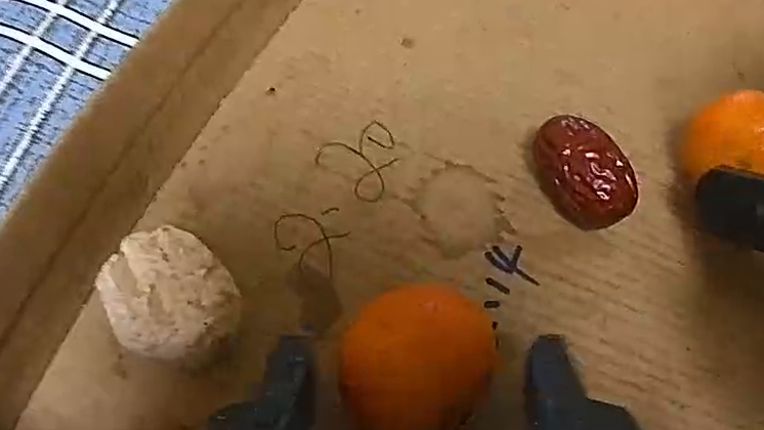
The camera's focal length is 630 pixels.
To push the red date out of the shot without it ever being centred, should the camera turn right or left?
Left.
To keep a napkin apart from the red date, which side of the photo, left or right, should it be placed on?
Left.
